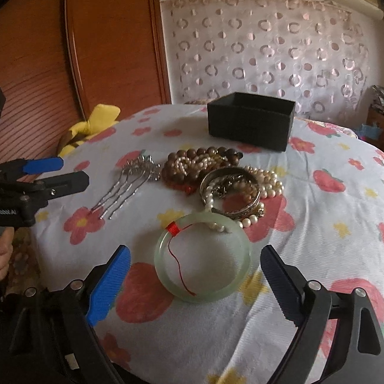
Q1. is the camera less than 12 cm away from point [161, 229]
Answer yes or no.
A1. No

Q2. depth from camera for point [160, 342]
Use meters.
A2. 0.083 m

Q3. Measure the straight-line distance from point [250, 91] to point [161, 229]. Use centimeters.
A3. 207.3 cm

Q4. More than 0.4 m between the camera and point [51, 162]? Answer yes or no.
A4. No

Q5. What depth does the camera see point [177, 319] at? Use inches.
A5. 3.7 in

